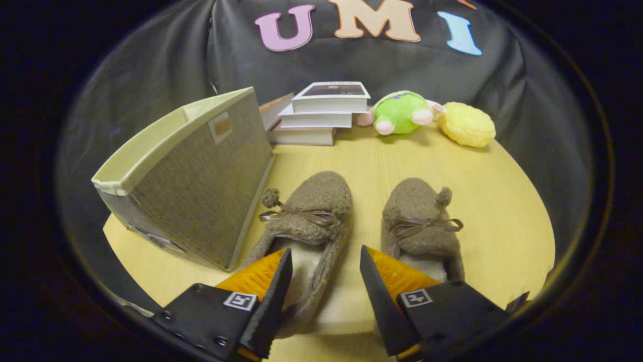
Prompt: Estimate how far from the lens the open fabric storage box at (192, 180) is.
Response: Somewhere near 6 inches.

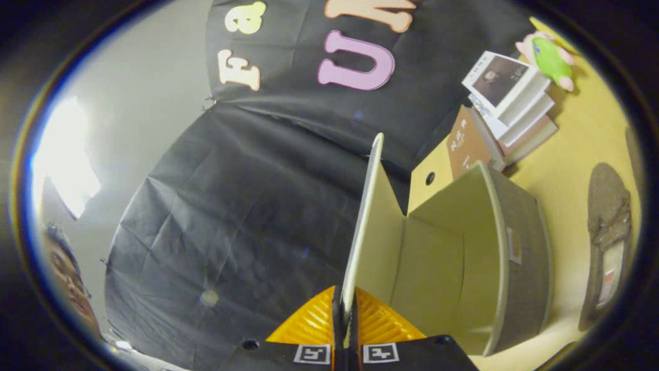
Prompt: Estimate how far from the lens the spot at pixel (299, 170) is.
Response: Somewhere near 41 inches.

